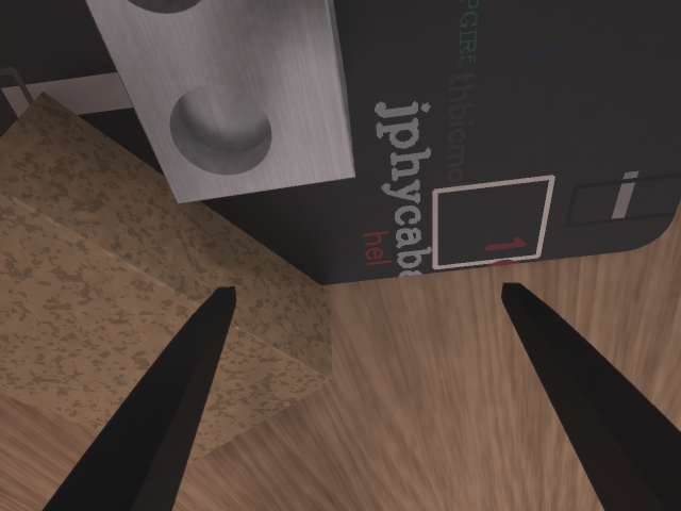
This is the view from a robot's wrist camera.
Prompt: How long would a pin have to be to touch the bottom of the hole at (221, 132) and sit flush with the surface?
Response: 11 mm

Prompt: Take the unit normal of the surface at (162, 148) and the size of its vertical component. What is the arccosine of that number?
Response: 0°

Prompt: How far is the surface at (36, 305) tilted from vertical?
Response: 90°

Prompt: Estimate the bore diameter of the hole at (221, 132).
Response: 25 mm

